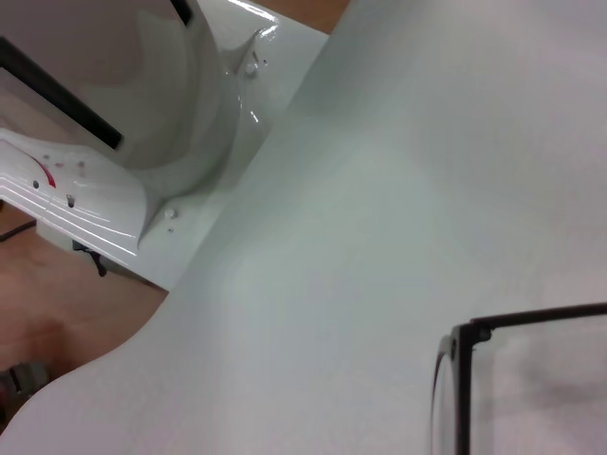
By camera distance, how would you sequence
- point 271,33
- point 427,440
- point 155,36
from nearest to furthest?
point 427,440
point 155,36
point 271,33

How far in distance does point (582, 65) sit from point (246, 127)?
0.521m

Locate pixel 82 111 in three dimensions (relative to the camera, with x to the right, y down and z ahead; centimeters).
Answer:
(-20.7, -10.8, 53.0)

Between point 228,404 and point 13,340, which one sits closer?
point 228,404

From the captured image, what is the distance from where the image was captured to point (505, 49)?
0.751 feet

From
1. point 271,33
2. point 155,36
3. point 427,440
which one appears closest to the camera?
point 427,440

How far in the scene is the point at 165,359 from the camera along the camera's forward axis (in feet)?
0.726

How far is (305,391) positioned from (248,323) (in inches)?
1.32

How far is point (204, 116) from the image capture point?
0.644 metres

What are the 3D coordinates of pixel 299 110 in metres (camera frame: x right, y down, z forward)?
(-0.004, -0.048, 0.231)

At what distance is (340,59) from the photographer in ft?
0.762

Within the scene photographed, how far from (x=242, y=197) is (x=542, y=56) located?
0.429ft

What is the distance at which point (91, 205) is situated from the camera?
715 mm

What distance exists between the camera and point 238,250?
22.5 cm

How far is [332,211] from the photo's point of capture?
0.738 feet

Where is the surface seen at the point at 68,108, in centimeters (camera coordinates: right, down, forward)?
(-21.5, -10.8, 51.7)

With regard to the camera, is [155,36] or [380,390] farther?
[155,36]

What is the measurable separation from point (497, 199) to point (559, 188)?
0.076 feet

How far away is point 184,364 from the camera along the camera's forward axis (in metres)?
0.221

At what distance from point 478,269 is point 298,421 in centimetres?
8.8

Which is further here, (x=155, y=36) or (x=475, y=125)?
(x=155, y=36)

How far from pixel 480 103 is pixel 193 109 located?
45.8cm

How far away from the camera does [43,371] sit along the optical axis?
0.823 m
